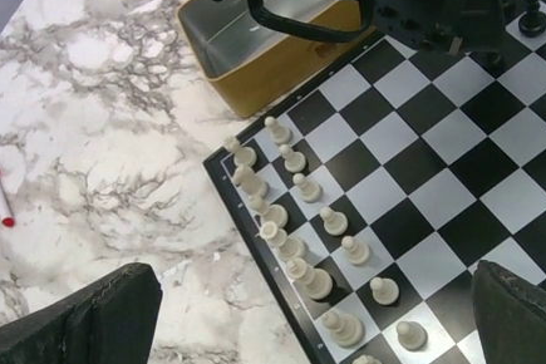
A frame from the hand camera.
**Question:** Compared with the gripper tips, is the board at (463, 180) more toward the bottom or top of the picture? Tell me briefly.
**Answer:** The board at (463, 180) is nearer the top of the picture than the gripper tips.

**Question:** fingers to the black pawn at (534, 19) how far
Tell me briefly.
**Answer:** It's 11.8 inches.

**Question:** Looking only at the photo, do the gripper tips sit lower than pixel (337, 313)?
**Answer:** No.

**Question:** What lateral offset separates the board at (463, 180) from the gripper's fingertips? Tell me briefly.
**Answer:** Roughly 3.5 inches right for the board.

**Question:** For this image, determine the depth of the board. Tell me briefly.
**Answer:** Its depth is about 13.6 inches.

